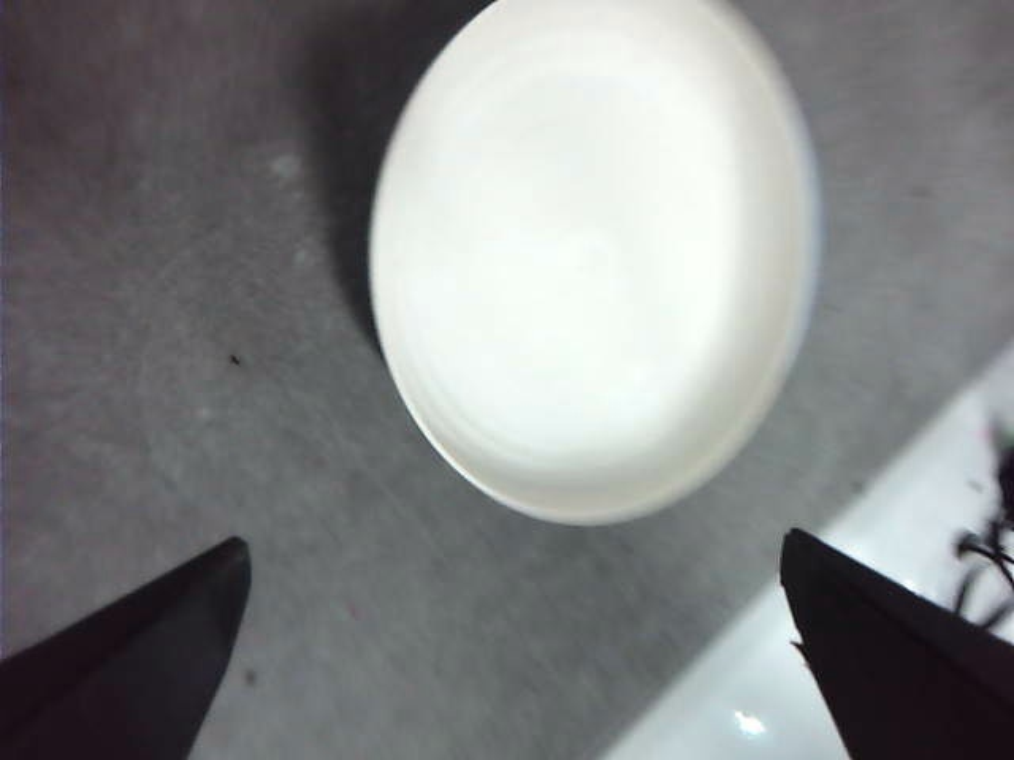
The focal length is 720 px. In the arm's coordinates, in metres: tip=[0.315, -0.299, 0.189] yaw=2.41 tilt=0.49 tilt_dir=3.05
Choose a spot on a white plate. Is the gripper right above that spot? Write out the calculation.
White plate: at (593, 238)
Going straight down, the gripper lands at: (351, 431)
Error right in the picture ≈ 0.098 m
Error up in the picture ≈ 0.075 m
Picture right, in the arm's axes = (cos(yaw), sin(yaw)) = (cos(2.41), sin(2.41)) = (-0.744, 0.668)
Picture up, in the arm's axes = (-sin(yaw), cos(yaw)) = (-0.668, -0.744)
Move = error right × picture right + error up × picture up = 0.098 × (-0.744, 0.668) + 0.075 × (-0.668, -0.744) = (-0.123, 0.010) m
New position = tip + move = (0.315, -0.299) + (-0.123, 0.010) = (0.192, -0.289) m
Length of the move = √((-0.123)² + 0.010²) = 0.123 m
Lined up (within 0.02 m)? 0.123 ≥ 0.02, so no
